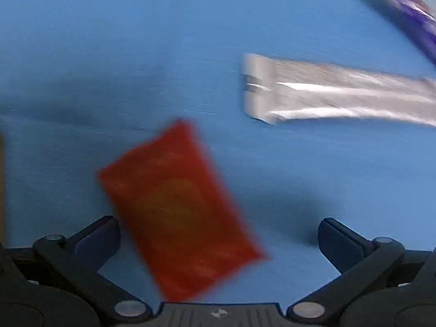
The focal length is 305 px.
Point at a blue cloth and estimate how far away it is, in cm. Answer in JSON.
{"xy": [107, 36], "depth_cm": 16.7}
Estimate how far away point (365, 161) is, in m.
0.166
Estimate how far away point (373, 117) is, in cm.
17.1
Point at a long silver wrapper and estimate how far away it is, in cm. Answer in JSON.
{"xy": [347, 96], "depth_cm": 17.0}
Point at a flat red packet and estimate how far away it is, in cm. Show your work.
Pixel: (178, 212)
Edges: (139, 145), (218, 283)
Span in the image = √((218 − 139)² + (283 − 145)²) = 159 px
Real span ≈ 8.1 cm
Depth = focal length × real span ÷ span in the image = 305 × 8.1 ÷ 159 = 15.5 cm
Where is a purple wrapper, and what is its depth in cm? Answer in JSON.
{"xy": [429, 32], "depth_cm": 18.1}
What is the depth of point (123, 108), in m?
0.157
